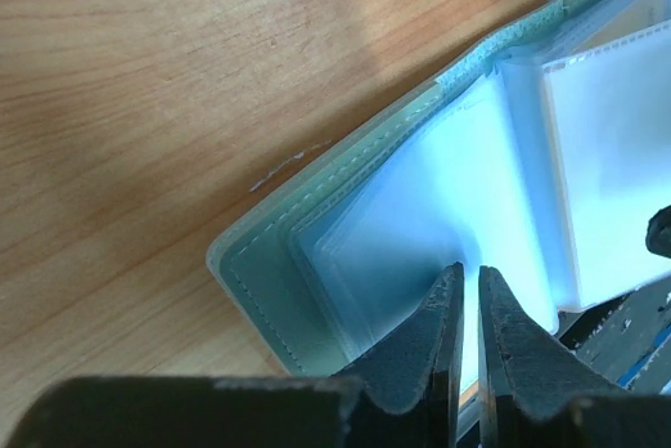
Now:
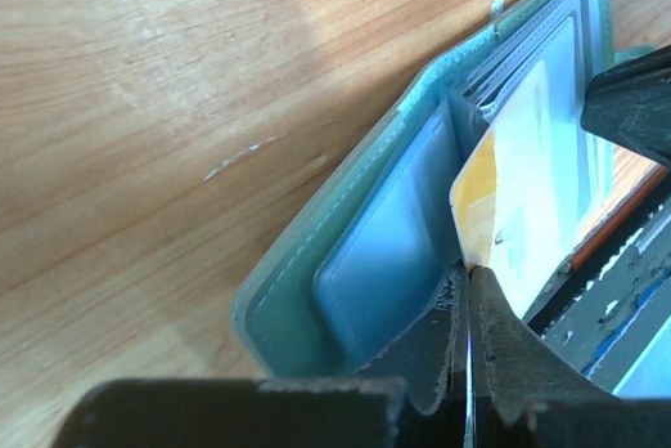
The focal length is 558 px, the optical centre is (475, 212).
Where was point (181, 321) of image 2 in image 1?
[232, 330]
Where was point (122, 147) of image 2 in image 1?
[166, 164]
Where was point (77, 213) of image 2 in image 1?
[125, 231]
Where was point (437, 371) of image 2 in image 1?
on the gripper
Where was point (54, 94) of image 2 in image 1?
[96, 116]
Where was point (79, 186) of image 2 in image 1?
[125, 205]
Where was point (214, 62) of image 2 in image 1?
[255, 72]
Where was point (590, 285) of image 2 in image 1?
hidden
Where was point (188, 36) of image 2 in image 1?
[227, 47]
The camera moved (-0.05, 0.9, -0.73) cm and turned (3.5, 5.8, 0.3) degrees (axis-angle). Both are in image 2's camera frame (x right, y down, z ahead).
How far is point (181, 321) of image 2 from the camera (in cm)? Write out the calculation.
Match in image 1: (232, 330)
Lens distortion: small
Corrected for the turn = (232, 330) rotated by (-3.5, -5.8, -0.3) degrees = (158, 375)
Parallax in y = 375 - 321 = 54 px
Pixels from centre = 375 - 212 = 163 px
Depth = (focal length · move down - pixels from centre · move ahead) / parallax = (558 · 0.9 - 163 · (-0.73)) / 54 = (502.2 - (-118.99)) / 54 = 621.19 / 54 = 11.5 cm
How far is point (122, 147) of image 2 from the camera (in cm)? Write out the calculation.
Match in image 1: (166, 164)
Lens distortion: small
Corrected for the turn = (166, 164) rotated by (-3.5, -5.8, -0.3) degrees = (89, 198)
Parallax in y = 198 - 147 = 51 px
Pixels from centre = 198 - 212 = -14 px
Depth = (focal length · move down - pixels from centre · move ahead) / parallax = (558 · 0.9 - (-14) · (-0.73)) / 51 = (502.2 - 10.22) / 51 = 491.98 / 51 = 9.6 cm
